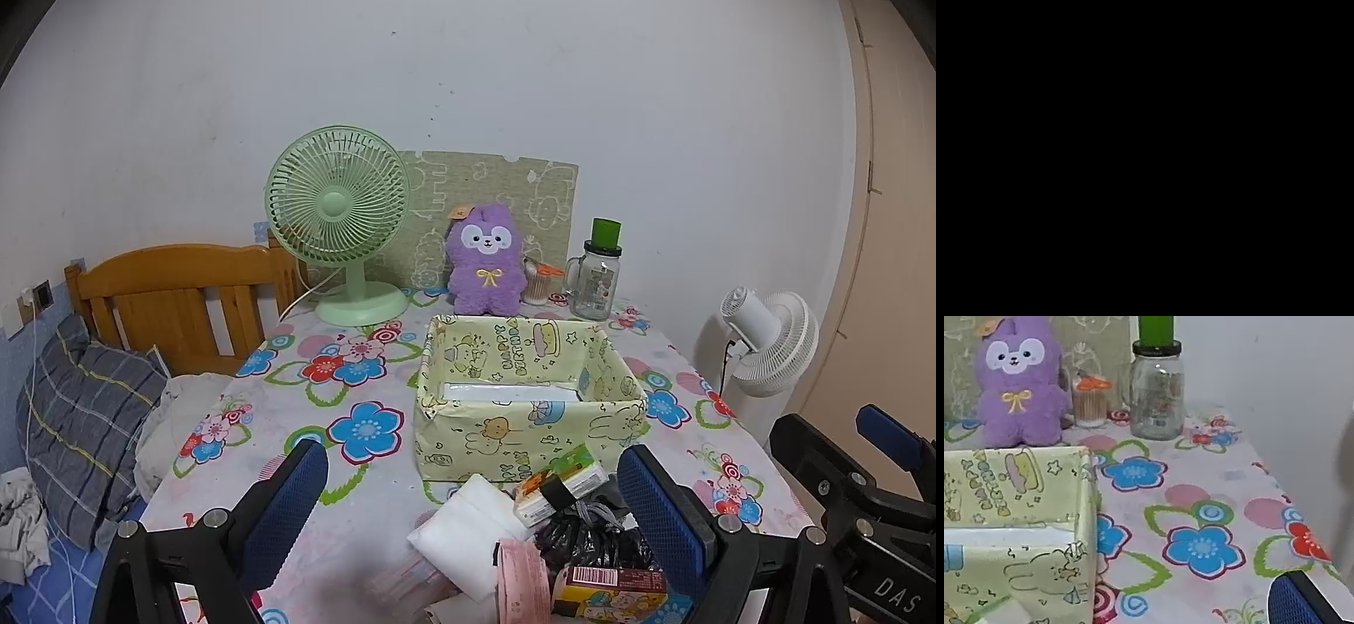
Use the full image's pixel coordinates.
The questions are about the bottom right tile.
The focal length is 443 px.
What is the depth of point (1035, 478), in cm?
42.0
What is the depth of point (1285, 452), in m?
0.821
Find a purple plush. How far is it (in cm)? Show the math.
Location: (1020, 380)
Edges: (977, 381), (1060, 376)
Size in pixels = √((1060 − 977)² + (381 − 376)²) = 83 px
Physical size ≈ 12.8 cm
Depth = focal length × physical size / size in pixels = 443 × 12.8 / 83 = 68.3 cm
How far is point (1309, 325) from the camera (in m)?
0.718
